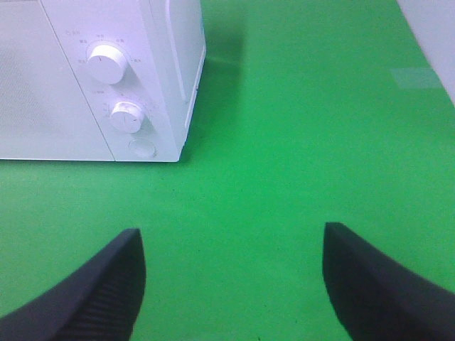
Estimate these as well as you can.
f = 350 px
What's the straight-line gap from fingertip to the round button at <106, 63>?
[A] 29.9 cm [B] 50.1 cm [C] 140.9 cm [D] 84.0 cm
[A]
